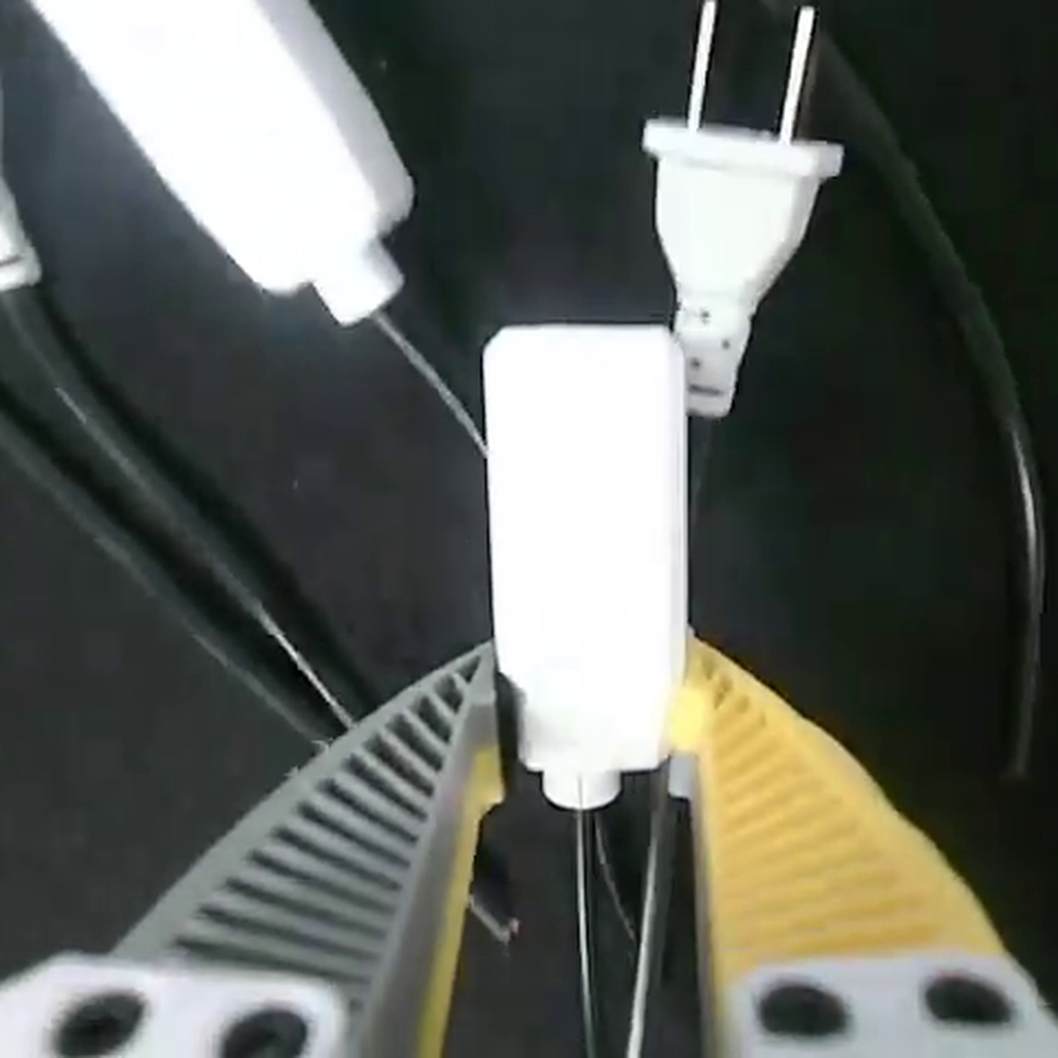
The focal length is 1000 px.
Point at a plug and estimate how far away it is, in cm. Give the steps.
Position in the image: (743, 190)
Edge pixels: (656, 217), (815, 194)
Size in the image = sqrt((815 - 656)**2 + (217 - 194)**2) = 161 px
True size ~ 1.9 cm
Depth = focal length * true size / size in the image = 1000 * 1.9 / 161 = 11.8 cm
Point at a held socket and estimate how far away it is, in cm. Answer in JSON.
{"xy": [587, 519], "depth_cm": 11.2}
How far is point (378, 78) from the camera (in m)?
0.129
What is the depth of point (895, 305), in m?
0.138
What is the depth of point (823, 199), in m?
0.133
